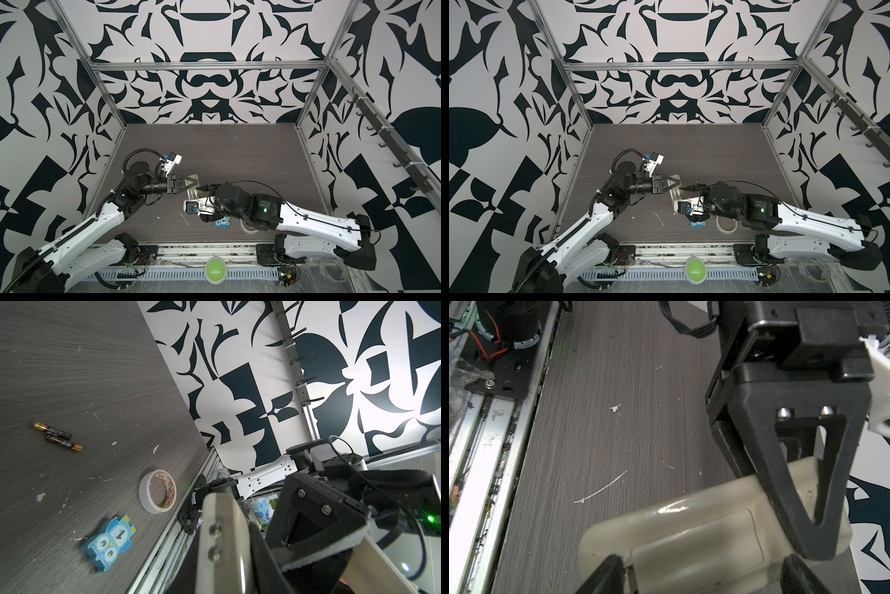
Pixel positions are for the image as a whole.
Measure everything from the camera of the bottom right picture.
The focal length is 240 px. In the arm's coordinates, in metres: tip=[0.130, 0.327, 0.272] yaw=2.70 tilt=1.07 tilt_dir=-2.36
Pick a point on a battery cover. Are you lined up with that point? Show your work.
Battery cover: at (710, 542)
Where the gripper would land if it went straight down: (689, 567)
Error right in the picture ≈ 0.007 m
Error up in the picture ≈ 0.009 m
Picture right, in the arm's axes = (cos(yaw), sin(yaw)) = (cos(2.70), sin(2.70)) = (-0.904, 0.427)
Picture up, in the arm's axes = (-sin(yaw), cos(yaw)) = (-0.427, -0.904)
Move = error right × picture right + error up × picture up = 0.007 × (-0.904, 0.427) + 0.009 × (-0.427, -0.904) = (-0.010, -0.005) m
Target = tip + move = (0.130, 0.327) + (-0.010, -0.005) = (0.120, 0.322) m
Distance to move = √((-0.010)² + (-0.005)²) = 0.011 m
Lined up (within 0.02 m)? 0.011 < 0.02, so yes
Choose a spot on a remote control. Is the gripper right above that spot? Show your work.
Remote control: at (692, 510)
Where the gripper would land if it went straight down: (689, 567)
Error right in the picture ≈ -0.001 m
Error up in the picture ≈ 0.022 m
Picture right, in the arm's axes = (cos(yaw), sin(yaw)) = (cos(2.70), sin(2.70)) = (-0.904, 0.427)
Picture up, in the arm's axes = (-sin(yaw), cos(yaw)) = (-0.427, -0.904)
Move = error right × picture right + error up × picture up = -0.001 × (-0.904, 0.427) + 0.022 × (-0.427, -0.904) = (-0.008, -0.020) m
Target = tip + move = (0.130, 0.327) + (-0.008, -0.020) = (0.122, 0.307) m
Distance to move = √((-0.008)² + (-0.020)²) = 0.022 m
Lined up (within 0.02 m)? 0.022 ≥ 0.02, so no
